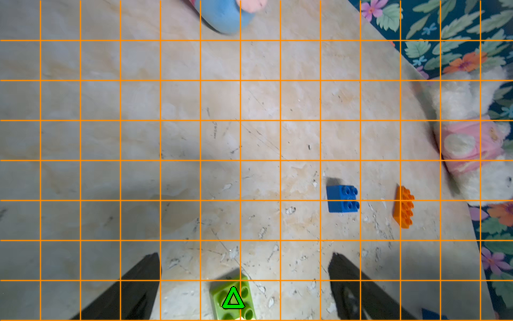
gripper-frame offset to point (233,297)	left 1.1 cm, down 6.9 cm, forward 2.1 cm
